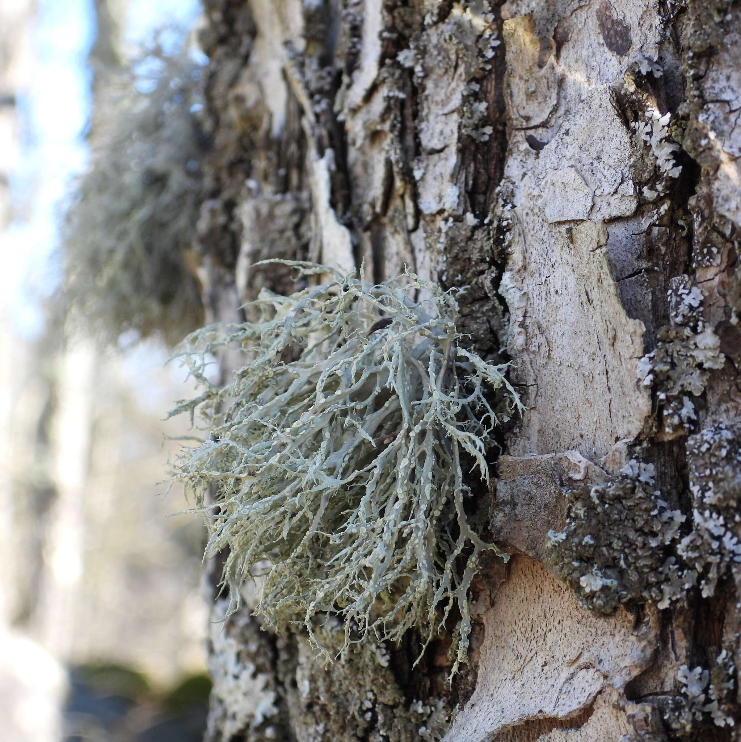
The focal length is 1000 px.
4 inches of clearance, enough for the fruticose lichen clump? Format: JSON
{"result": true}
Which object, the foliose lichen patch at [681, 360] or the blurred lichen in background at [139, 205], has more distance to the camera? Format: JSON
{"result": "blurred lichen in background"}
what is distance of the fruticose lichen clump to the camera
Measure in inches. Format: JSON
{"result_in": 6.0}
